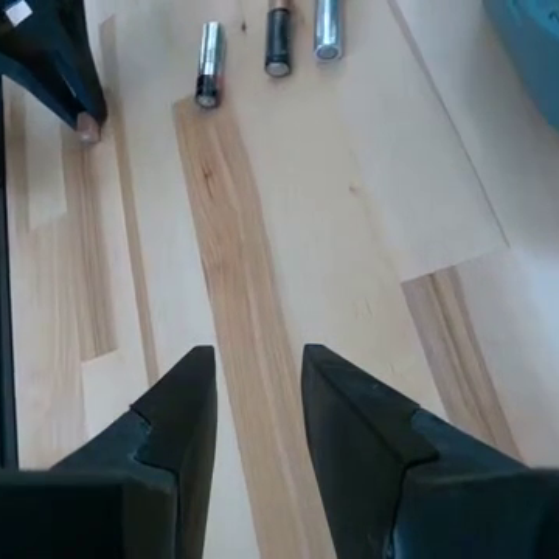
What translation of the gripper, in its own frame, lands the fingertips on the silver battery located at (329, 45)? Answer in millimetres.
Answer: 52 millimetres right; 79 millimetres up; 186 millimetres forward.
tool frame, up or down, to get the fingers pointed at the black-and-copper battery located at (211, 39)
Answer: Up.
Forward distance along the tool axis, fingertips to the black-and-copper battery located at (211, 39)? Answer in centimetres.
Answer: Approximately 23.4 centimetres.
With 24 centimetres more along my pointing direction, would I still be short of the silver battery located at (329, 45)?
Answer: No.
